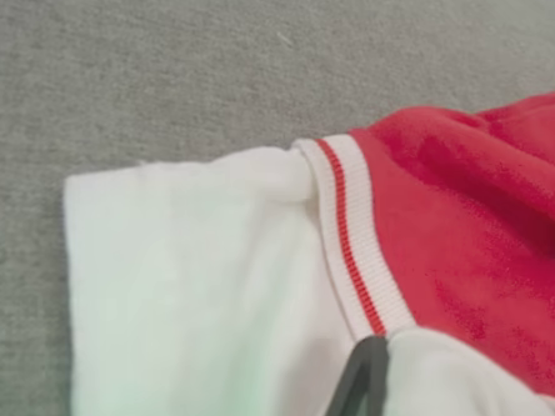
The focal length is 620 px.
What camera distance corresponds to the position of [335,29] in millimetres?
201

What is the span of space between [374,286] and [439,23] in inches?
5.93

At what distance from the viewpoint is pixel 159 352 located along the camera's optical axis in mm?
106

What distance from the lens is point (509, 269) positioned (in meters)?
0.15

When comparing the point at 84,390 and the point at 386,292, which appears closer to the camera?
the point at 84,390

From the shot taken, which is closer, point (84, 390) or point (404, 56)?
point (84, 390)

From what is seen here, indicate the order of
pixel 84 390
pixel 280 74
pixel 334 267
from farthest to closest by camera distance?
pixel 280 74
pixel 334 267
pixel 84 390

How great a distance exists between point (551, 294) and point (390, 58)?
0.320ft

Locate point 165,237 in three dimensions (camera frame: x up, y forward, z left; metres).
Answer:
(-0.005, 0.119, 0.020)

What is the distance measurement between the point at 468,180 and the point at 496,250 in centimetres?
2.0

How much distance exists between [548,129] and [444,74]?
41 mm

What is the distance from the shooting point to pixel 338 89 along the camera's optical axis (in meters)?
0.18

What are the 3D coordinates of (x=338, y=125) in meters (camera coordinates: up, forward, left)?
(0.023, 0.171, -0.017)

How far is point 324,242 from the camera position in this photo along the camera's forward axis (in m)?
0.13

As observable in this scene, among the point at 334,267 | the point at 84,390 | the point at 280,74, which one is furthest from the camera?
the point at 280,74

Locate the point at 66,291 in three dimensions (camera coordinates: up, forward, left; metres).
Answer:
(-0.014, 0.114, 0.035)

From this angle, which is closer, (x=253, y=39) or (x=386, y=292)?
(x=386, y=292)

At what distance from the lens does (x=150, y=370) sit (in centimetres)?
10.5

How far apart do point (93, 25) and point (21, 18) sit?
0.049 feet

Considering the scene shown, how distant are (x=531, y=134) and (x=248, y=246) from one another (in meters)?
0.12

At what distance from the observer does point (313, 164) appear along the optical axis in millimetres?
141

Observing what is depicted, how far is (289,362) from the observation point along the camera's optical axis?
0.353 feet

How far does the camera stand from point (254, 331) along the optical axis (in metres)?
0.11
